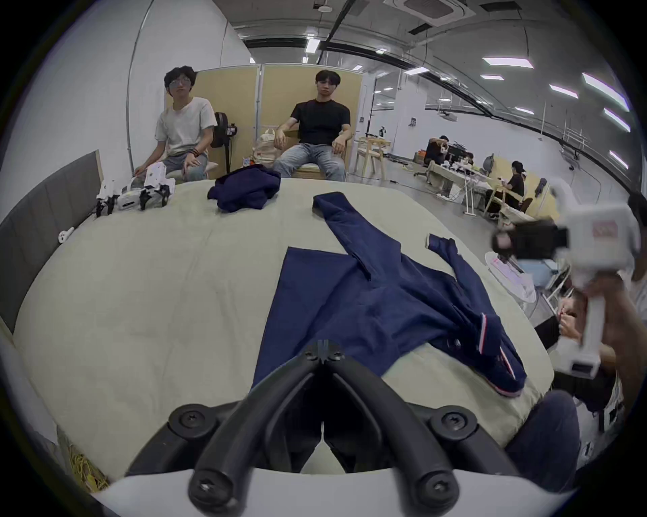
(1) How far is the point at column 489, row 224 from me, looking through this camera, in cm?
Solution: 243.3 centimeters
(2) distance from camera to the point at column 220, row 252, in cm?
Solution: 41.3 centimeters
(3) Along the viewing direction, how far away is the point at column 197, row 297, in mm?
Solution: 308 millimeters
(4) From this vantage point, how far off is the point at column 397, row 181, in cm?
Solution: 322.7 centimeters
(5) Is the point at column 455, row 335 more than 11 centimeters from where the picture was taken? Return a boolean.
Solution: true
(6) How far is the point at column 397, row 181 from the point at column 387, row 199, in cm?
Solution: 285.6 centimeters
